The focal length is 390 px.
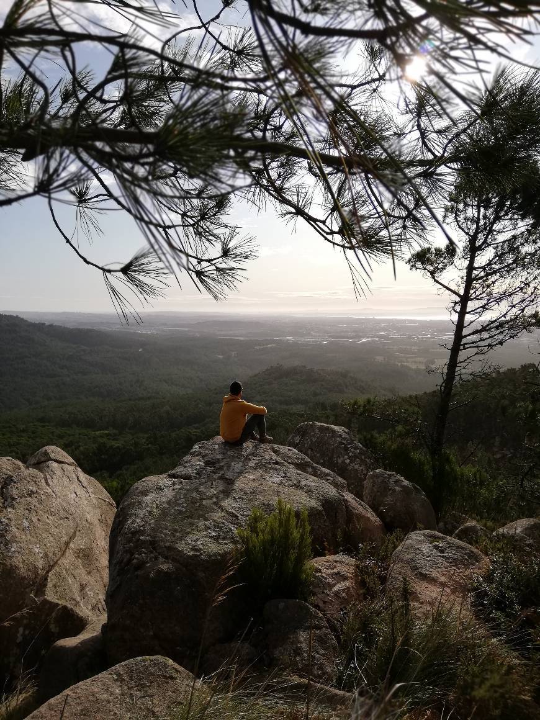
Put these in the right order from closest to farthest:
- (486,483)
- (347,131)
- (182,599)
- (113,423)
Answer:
(347,131)
(182,599)
(486,483)
(113,423)

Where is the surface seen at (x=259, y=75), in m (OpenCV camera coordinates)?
(-0.06, -1.58, 2.18)

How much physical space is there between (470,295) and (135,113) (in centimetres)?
721

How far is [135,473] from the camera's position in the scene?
25031 mm

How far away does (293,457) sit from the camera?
18.7ft

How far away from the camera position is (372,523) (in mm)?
5012

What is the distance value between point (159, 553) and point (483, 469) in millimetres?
9966

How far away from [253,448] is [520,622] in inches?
137

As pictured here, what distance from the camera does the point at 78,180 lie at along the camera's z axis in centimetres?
140

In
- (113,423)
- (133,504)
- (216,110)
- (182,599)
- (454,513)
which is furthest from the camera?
(113,423)

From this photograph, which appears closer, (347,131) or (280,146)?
(280,146)

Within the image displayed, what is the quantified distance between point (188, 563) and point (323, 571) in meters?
1.21

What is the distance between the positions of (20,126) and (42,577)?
448 cm

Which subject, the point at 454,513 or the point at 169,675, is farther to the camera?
the point at 454,513

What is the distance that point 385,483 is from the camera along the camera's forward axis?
5.88 metres

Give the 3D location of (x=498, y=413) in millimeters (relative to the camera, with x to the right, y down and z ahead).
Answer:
(10032, 2361, 17234)

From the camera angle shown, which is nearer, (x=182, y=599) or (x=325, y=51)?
(x=325, y=51)

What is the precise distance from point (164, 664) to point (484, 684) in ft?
5.85

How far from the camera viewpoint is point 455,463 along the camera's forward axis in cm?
801

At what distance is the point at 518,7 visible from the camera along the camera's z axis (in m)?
1.14

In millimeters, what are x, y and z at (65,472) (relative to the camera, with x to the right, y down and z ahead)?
(-3054, 1673, 5852)

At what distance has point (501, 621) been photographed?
2.58 m

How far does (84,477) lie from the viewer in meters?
6.37
